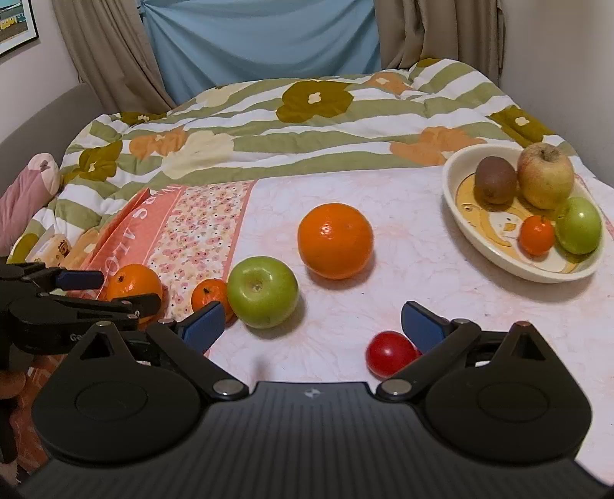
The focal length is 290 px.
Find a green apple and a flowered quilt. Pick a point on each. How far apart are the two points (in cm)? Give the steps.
Green apple: at (263, 286), depth ≈ 19.2 cm
Flowered quilt: at (393, 118), depth ≈ 73.9 cm
Difference in the image plane ≈ 45.4 cm
Depth difference = 73.9 − 19.2 = 54.7 cm
Straight-line distance = √(difference in the image plane² + depth difference²) = √(45.4² + 54.7²) = 71.1 cm
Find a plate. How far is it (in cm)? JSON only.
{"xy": [491, 227], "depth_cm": 24.2}
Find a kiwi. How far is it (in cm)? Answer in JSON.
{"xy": [495, 175], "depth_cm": 24.3}
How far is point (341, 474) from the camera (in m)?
0.034
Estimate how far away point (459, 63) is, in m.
0.871
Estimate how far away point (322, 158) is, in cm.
68.8
